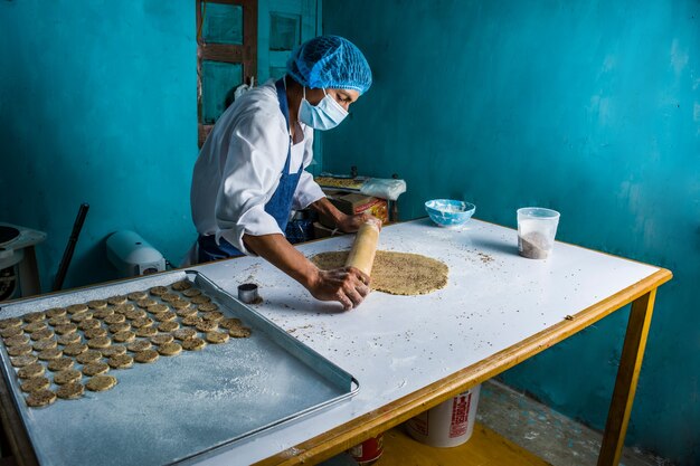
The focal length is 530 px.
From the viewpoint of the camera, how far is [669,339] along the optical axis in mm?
2670

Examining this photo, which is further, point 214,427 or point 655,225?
point 655,225

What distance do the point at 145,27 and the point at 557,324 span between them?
2.87 metres

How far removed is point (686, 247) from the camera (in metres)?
2.55

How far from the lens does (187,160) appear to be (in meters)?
3.54

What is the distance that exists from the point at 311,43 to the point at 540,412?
253 centimetres

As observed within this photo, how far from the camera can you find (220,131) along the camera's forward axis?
6.53 ft

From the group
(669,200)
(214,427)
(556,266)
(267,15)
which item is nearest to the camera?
(214,427)

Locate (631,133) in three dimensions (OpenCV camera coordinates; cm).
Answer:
(141, -50, 267)

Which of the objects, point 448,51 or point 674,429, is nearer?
point 674,429

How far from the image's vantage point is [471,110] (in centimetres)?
347

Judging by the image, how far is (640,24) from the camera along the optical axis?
2584 mm

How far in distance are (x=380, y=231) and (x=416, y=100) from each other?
166 centimetres

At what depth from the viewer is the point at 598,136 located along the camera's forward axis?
280 centimetres

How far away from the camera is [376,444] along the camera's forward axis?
6.93ft

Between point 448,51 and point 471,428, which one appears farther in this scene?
point 448,51

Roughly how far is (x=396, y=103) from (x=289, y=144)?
7.22 ft

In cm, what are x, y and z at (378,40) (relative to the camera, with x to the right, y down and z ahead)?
(22, -147, 407)

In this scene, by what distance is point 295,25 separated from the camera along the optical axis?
435cm

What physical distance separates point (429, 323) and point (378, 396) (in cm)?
42

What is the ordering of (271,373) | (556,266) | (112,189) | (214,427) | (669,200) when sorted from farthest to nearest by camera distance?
(112,189)
(669,200)
(556,266)
(271,373)
(214,427)

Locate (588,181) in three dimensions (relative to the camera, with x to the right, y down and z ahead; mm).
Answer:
(1284, -277, 2867)

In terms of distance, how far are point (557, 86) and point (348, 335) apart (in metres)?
2.18
